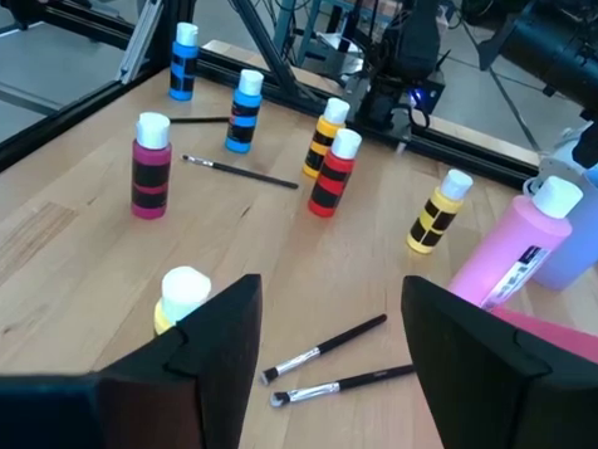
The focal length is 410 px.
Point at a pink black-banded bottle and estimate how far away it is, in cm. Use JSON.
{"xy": [151, 145], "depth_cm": 35.0}
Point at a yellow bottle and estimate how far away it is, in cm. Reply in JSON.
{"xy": [444, 203], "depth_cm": 42.7}
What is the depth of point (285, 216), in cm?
45.6
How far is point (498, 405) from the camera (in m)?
0.065
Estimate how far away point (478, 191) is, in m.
0.621
